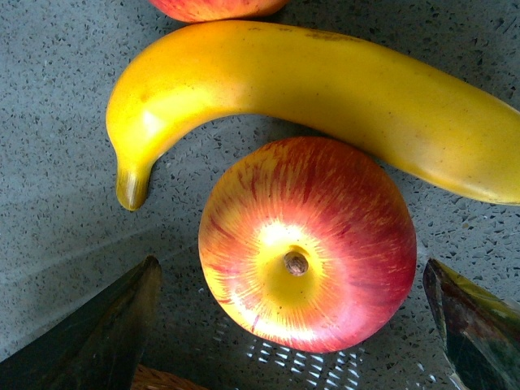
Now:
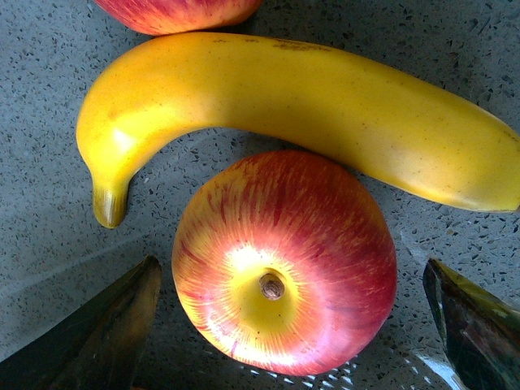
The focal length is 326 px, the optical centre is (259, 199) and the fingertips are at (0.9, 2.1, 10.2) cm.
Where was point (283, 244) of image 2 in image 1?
[311, 220]
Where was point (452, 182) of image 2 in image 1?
[473, 172]
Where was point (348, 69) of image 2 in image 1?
[377, 60]
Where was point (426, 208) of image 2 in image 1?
[443, 201]
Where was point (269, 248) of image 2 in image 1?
[297, 224]
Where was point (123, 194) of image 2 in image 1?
[146, 177]
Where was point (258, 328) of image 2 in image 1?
[280, 303]
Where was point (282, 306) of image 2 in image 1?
[304, 283]
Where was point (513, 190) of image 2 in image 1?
out of view
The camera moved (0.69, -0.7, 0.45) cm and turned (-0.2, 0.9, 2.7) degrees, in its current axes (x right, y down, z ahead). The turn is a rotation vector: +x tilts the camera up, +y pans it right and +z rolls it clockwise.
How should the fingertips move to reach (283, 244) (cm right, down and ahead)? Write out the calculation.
In image 1: (311, 220)
Lens distortion: small
Corrected for the turn = (311, 220) rotated by (0.2, -0.9, -2.7) degrees = (307, 216)
Shift in y = 216 − 244 = -28 px
Pixels from centre = 216 − 199 = 17 px
Depth = (focal length × move down − pixels from centre × move ahead) / shift = (326 × (-0.7) − 17 × 0.45) / (-28) = (-228.2 − 7.65) / (-28) = -235.85 / (-28) = 8.4 cm
Right of the camera = (x − centre x) × depth / focal length = (283 − 259) × 8.4 / 326 = 0.6 cm
Down from the camera = (y − centre y) × depth / focal length = (244 − 199) × 8.4 / 326 = 1.2 cm
From the fingertips = (right, down, depth) − fingertips = (0.6, 1.2, 8.4) − (0.9, 2.1, 10.2) = (-0.3, -0.9, -1.8) cm
If I closed now, would that point be between the fingertips? maybe
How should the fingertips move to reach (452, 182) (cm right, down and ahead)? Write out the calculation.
In image 1: (473, 172)
Lens distortion: small
Corrected for the turn = (473, 172) rotated by (0.2, -0.9, -2.7) degrees = (464, 161)
Shift in y = 161 − 182 = -21 px
Pixels from centre = 161 − 199 = -38 px
Depth = (focal length × move down − pixels from centre × move ahead) / shift = (326 × (-0.7) − (-38) × 0.45) / (-21) = (-228.2 − (-17.1)) / (-21) = -211.1 / (-21) = 10.1 cm
Right of the camera = (x − centre x) × depth / focal length = (452 − 259) × 10.1 / 326 = 6.0 cm
Down from the camera = (y − centre y) × depth / focal length = (182 − 199) × 10.1 / 326 = -0.5 cm
From the fingertips = (right, down, depth) − fingertips = (6.0, -0.5, 10.1) − (0.9, 2.1, 10.2) = (5.1, -2.6, -0.1) cm
If I closed now, would that point be between the fingertips? no
